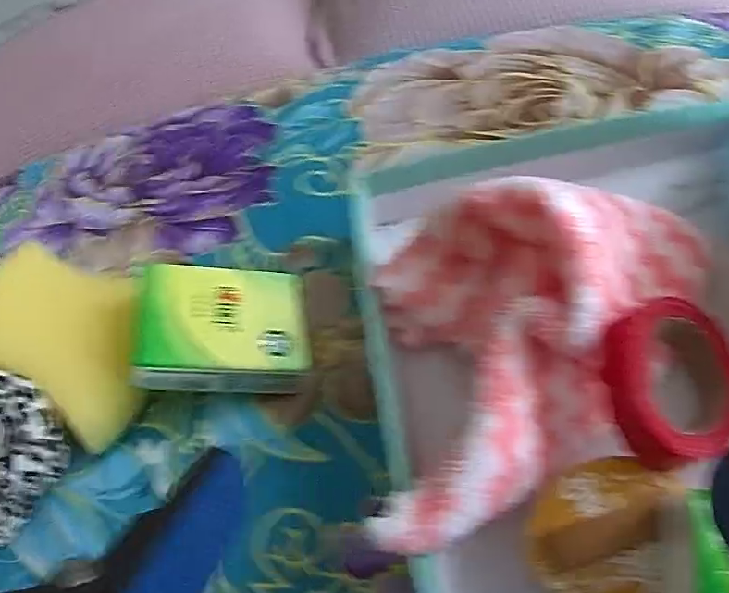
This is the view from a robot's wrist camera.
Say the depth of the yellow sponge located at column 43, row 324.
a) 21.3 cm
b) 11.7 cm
a
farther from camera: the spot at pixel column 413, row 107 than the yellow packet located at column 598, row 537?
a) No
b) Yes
b
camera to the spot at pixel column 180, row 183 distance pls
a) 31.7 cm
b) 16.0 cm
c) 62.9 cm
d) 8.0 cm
a
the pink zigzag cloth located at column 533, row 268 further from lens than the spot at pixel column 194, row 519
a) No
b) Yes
b
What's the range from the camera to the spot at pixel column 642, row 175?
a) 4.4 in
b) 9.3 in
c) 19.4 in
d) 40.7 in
b
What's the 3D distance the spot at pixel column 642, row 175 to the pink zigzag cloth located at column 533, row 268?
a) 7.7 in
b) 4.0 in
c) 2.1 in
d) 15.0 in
b
